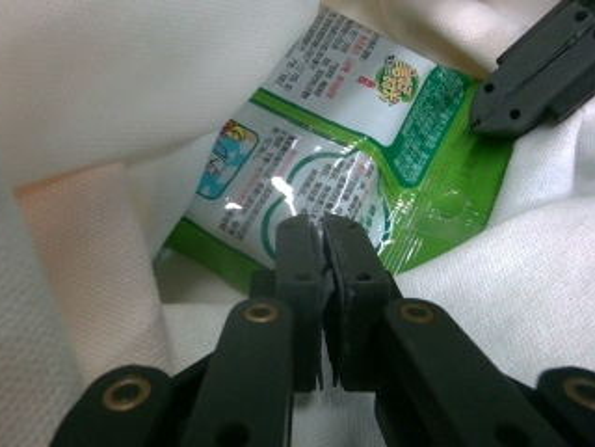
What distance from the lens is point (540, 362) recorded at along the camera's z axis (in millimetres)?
87

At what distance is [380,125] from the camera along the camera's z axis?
129 millimetres

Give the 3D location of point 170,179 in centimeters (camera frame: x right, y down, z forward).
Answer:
(-3.4, -1.2, 10.7)

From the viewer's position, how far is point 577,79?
12.0cm

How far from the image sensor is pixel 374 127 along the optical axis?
0.421ft

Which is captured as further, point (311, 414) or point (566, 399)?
point (311, 414)

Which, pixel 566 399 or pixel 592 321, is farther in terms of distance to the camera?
pixel 592 321

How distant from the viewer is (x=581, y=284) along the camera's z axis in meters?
0.096

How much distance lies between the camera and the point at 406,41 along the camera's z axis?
0.547 feet

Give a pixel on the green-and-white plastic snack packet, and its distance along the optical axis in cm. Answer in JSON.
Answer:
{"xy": [330, 140], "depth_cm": 12.6}

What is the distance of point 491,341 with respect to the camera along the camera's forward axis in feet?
0.304

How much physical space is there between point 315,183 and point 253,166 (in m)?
0.019

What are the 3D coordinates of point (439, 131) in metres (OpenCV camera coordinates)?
(0.049, -0.032, 0.142)

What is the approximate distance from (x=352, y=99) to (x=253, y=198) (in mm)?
47

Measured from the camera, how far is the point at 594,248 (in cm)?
9.9

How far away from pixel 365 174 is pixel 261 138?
1.33 inches

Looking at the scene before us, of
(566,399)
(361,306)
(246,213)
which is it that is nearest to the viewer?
(566,399)
